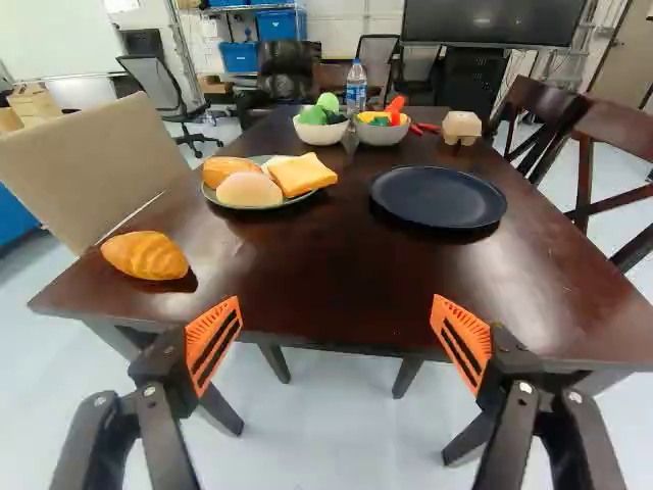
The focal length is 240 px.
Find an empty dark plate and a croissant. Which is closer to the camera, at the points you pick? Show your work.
Empty dark plate: pixel (439, 197), depth: about 48.5 cm
Croissant: pixel (145, 256), depth: about 31.1 cm
Compare the depths: 31.1 < 48.5
Closer: croissant
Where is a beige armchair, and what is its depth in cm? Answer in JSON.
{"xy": [88, 162], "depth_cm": 57.5}
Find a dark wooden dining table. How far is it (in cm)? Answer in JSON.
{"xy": [307, 276], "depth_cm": 33.3}
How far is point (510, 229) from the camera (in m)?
0.410
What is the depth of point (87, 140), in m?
0.566
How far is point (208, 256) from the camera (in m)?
0.363
